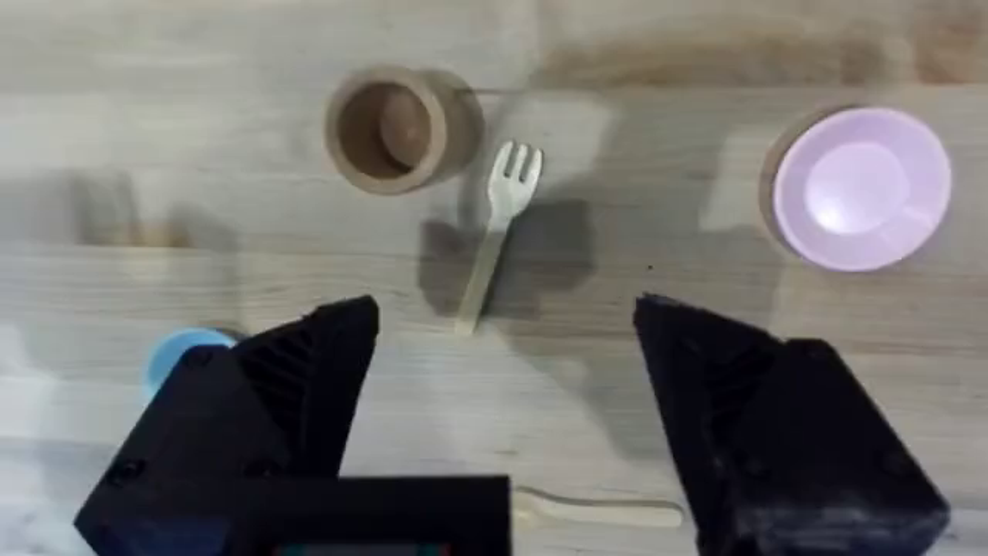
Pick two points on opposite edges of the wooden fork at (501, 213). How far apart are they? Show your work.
Actual size ~ 11.3 cm
Endpoints: (462, 332), (525, 143)
Size in the image = sqrt((525 - 462)**2 + (332 - 143)**2) = 199 px
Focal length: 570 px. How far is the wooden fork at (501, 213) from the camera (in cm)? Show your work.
Depth = focal length * actual size / size in the image = 570 * 11.3 / 199 = 32.4 cm
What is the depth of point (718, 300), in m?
0.306
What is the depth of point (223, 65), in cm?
32.0
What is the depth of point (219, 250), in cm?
34.2
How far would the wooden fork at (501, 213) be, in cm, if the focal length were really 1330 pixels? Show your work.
Depth = focal length * actual size / size in the image = 1330 * 11.3 / 199 = 75.5 cm
